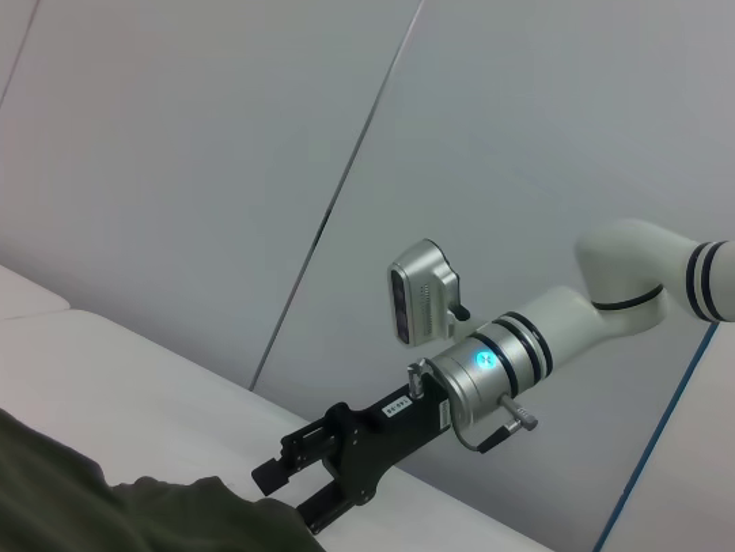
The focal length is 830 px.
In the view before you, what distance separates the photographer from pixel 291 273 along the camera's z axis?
0.835m

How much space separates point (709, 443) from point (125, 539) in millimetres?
1918

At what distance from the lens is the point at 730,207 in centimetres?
75.9

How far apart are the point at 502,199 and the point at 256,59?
0.929 feet

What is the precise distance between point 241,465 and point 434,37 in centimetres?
43.8

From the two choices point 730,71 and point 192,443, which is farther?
point 730,71

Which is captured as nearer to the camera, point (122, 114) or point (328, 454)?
point (328, 454)

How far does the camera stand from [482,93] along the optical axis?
0.793 metres

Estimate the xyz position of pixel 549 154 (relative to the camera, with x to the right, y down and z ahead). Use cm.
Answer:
(17.0, -11.4, 78.4)

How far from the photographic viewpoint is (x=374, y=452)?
588 mm

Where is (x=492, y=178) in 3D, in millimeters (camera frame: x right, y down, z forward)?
(119, -93, 795)

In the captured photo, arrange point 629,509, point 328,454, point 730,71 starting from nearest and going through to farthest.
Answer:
point 328,454 → point 730,71 → point 629,509

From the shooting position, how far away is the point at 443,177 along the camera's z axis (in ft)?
2.635

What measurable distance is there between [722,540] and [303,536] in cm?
188.5

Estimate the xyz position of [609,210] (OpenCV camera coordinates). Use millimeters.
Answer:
(223, -61, 777)

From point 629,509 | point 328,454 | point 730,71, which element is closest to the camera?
point 328,454

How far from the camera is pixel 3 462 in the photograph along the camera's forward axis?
49.4cm

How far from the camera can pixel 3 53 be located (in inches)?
34.68

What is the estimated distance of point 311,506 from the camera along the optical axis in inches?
23.00

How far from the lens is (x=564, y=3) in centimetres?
77.6

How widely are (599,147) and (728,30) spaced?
14.7cm

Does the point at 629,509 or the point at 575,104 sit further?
the point at 629,509

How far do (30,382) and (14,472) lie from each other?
15.0cm
